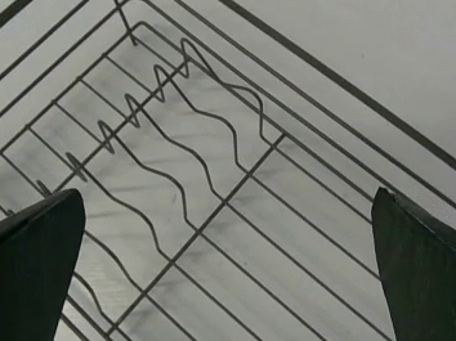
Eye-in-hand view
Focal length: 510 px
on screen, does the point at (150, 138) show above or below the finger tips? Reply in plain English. In the photo, the point at (150, 138) is above the finger tips.
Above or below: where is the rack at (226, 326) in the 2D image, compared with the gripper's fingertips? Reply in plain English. In the 2D image, the rack at (226, 326) is below the gripper's fingertips.
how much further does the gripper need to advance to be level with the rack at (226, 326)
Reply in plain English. 56 mm from the fingertips.
